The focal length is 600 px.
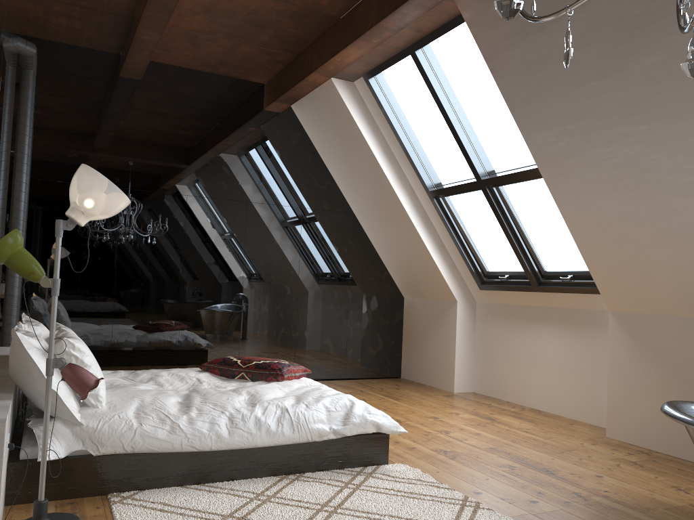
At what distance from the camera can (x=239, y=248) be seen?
21.8 ft

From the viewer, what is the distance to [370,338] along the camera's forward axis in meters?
7.36

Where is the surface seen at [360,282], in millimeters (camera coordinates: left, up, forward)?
(-169, -268, 7317)

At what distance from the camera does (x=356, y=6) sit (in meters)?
4.82

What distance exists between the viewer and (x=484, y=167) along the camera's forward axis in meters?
5.41

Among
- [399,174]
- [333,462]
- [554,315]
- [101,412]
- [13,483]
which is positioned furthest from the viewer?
[399,174]

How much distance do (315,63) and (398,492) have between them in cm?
385

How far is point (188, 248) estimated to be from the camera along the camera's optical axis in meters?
6.39

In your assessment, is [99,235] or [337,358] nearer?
[99,235]

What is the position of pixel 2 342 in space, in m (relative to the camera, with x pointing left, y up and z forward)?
(3.10, -0.75, 5.41)

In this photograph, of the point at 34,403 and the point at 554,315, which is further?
the point at 554,315

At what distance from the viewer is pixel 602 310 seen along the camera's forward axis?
5.22m

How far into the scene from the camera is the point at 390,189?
6.34m

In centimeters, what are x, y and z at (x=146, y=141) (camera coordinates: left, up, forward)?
(208, 123, 622)

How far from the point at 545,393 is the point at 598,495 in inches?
96.5

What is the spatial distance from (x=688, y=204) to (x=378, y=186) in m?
3.31

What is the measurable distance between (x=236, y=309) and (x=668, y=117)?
4.60 metres

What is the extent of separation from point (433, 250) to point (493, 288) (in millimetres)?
748

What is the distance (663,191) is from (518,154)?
1.39m

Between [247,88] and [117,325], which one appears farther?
[247,88]

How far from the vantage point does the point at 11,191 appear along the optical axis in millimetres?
5660

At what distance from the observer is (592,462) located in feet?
13.1

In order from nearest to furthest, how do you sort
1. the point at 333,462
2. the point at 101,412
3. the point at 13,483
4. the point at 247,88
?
the point at 13,483 < the point at 101,412 < the point at 333,462 < the point at 247,88
